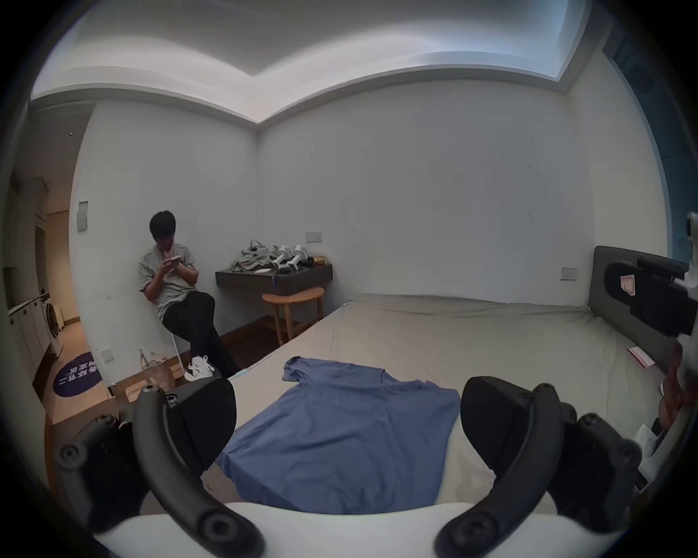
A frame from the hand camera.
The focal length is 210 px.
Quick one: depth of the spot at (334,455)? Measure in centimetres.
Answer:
36.7 cm
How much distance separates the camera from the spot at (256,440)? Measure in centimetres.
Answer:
38.1 cm
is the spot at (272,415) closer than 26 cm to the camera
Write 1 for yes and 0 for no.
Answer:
0
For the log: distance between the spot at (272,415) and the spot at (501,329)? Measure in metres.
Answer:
1.111 m
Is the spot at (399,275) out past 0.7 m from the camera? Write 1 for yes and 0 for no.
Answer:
1
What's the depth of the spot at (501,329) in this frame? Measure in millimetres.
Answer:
890 mm
